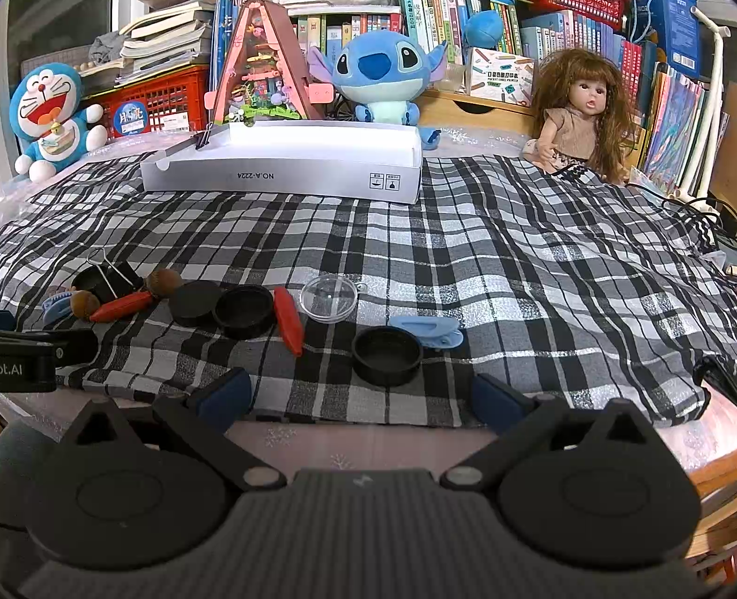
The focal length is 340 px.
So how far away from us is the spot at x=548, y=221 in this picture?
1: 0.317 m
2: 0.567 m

1

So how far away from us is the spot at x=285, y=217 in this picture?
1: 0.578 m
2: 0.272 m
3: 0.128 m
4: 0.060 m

2

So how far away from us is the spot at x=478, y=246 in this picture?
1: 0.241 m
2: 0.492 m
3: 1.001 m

1

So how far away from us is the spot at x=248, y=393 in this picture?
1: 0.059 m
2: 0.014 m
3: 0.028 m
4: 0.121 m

4

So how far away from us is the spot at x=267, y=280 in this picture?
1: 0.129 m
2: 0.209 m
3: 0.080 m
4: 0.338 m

2

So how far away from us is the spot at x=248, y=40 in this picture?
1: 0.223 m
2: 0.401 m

2

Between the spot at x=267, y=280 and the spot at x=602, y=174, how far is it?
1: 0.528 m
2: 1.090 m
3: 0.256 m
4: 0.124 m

1

